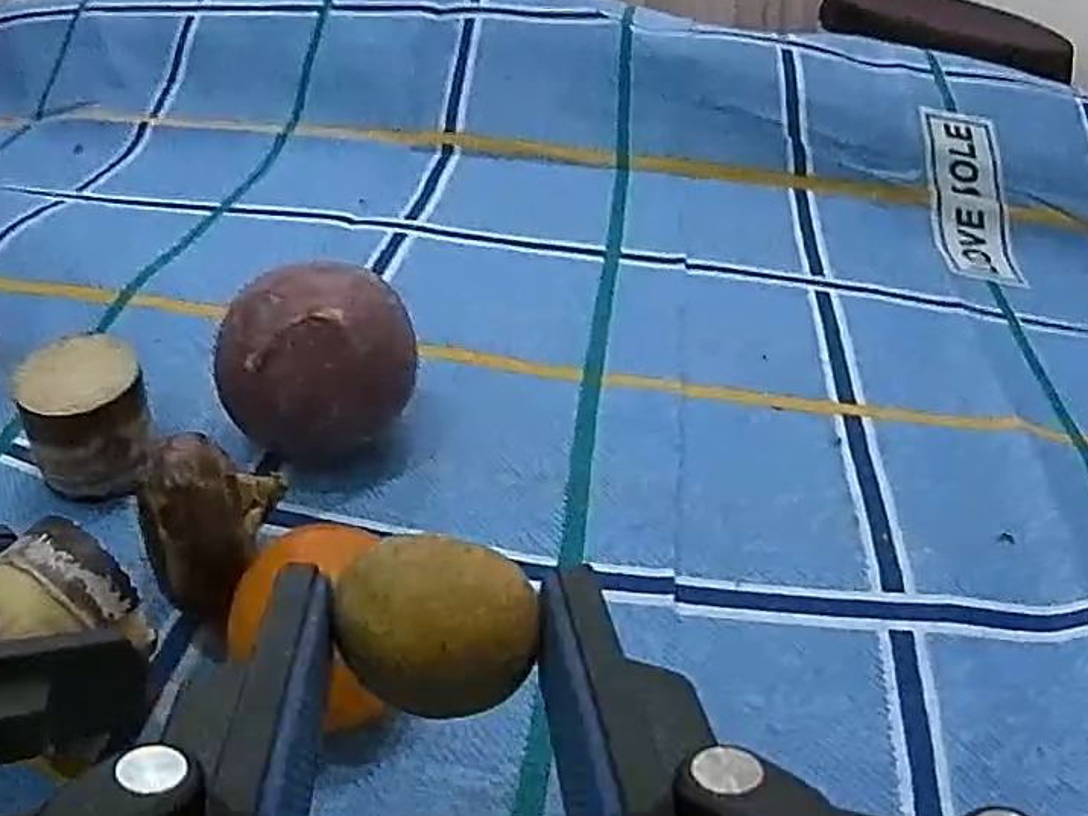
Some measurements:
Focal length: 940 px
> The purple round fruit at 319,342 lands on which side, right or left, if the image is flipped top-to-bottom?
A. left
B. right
A
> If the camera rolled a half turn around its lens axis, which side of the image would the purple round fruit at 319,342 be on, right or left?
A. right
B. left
A
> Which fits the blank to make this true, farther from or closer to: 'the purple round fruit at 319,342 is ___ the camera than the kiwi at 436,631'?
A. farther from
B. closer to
A
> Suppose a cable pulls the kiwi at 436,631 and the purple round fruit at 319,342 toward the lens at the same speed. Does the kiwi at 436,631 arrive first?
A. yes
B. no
A
